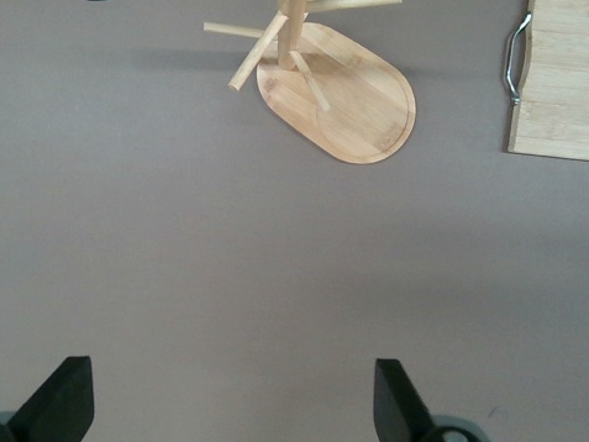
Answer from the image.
The picture puts point column 99, row 221 at a depth of 63.8 cm.
The distance from point column 122, row 201 to point column 543, row 232 is 57.0 cm.
The camera sees point column 485, row 432 at a depth of 69.5 cm.
Measured in 3D, the distance from point column 99, row 221 to point column 485, row 432 is 61.3 cm.
Seen from the camera, point column 411, row 106 lies at a depth of 62.6 cm.
Measured from the camera, point column 122, row 201 is 63.6 cm away.
From the lens, point column 543, row 232 is about 66.4 cm away.
